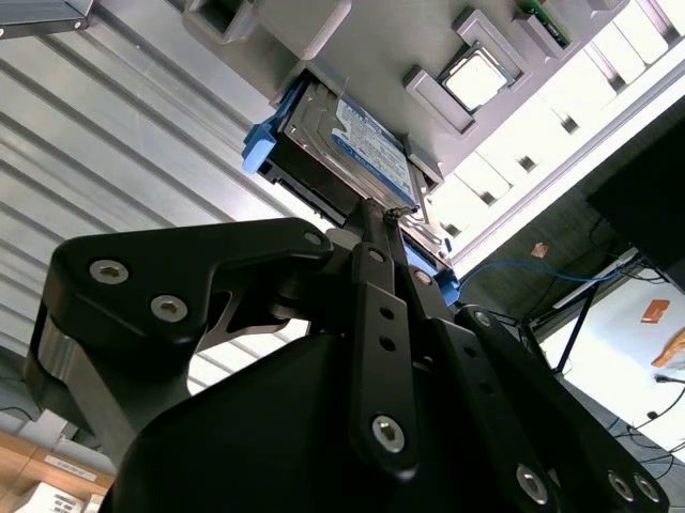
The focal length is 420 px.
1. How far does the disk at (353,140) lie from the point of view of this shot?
Approximately 227 mm
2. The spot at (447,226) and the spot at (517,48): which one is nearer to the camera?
The spot at (517,48)
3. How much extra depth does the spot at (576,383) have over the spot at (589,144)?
Approximately 1120 mm
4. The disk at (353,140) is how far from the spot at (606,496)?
Approximately 189 mm
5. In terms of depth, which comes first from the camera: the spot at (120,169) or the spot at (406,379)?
The spot at (406,379)
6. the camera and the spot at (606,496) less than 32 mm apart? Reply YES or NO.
NO
